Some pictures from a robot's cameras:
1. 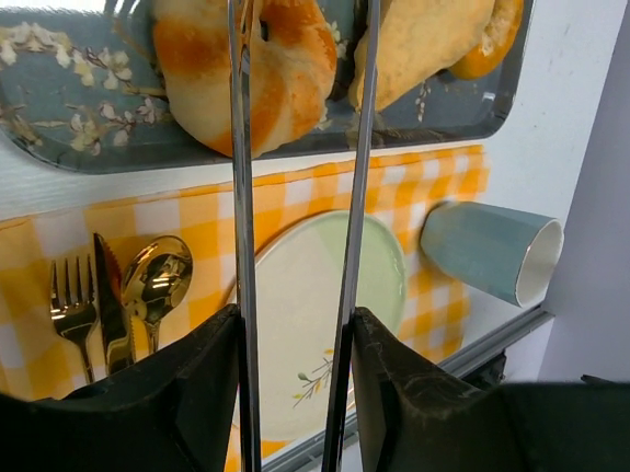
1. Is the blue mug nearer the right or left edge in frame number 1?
right
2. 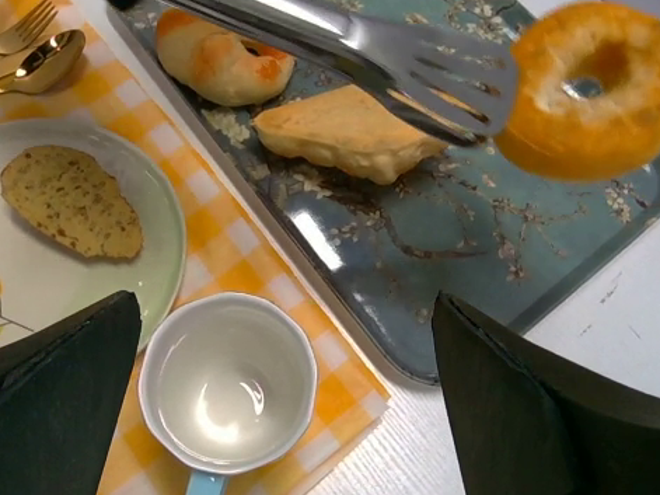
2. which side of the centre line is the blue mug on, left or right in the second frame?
left
